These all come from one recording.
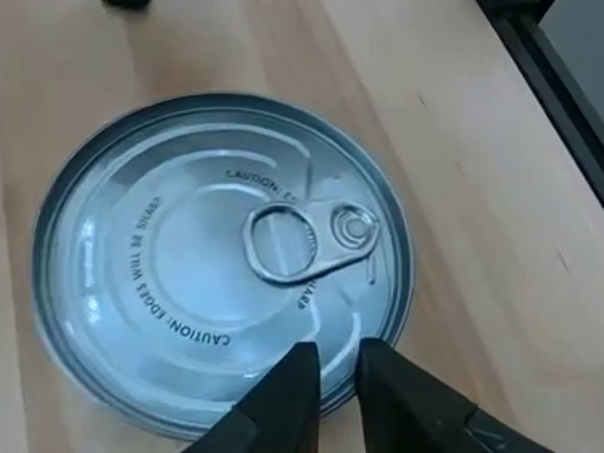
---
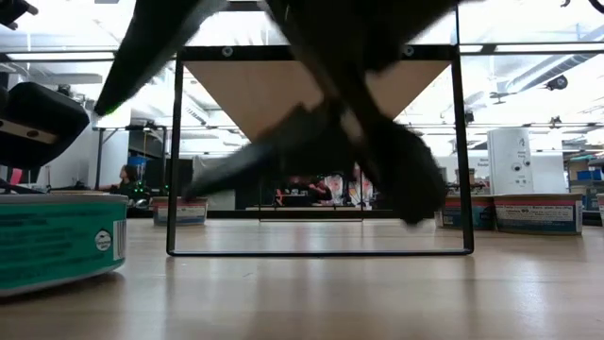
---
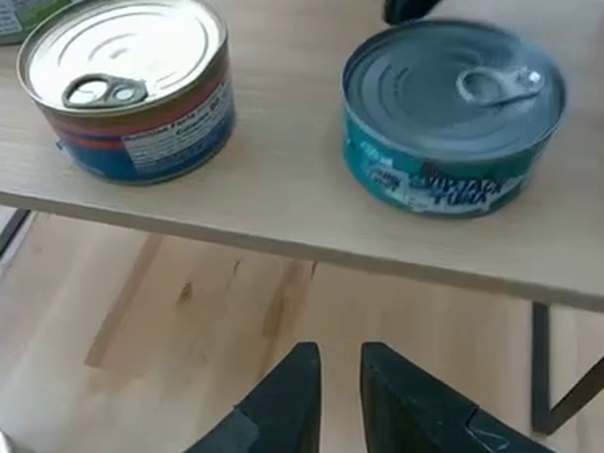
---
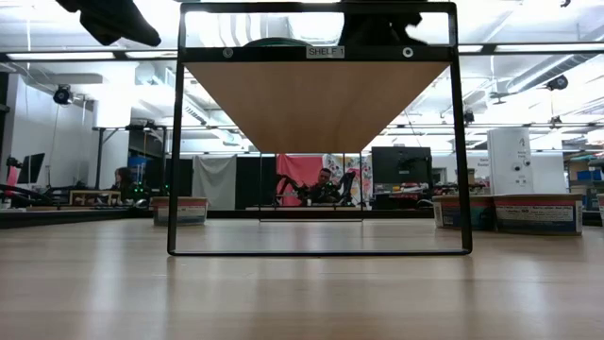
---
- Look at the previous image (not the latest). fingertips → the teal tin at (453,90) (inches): 5.5
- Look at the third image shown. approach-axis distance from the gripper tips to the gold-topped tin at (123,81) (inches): 4.7
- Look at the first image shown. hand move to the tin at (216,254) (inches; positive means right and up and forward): (-1.1, 0.8, 0.6)
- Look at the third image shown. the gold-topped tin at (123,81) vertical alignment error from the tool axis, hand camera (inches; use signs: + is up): 2.2
